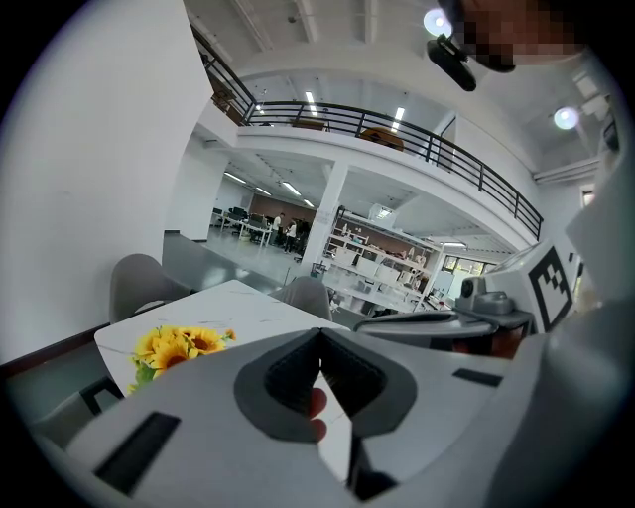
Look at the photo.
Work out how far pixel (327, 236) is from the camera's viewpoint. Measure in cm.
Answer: Around 250.1 centimeters.
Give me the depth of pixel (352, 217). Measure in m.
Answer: Around 2.375 meters.
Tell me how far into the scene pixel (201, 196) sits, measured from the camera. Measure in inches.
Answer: Around 135.4 inches.
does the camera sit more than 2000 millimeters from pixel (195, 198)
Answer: Yep.
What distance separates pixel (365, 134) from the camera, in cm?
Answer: Around 233.7 centimeters.
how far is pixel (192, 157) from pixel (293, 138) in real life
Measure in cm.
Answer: Around 274.9 centimeters.
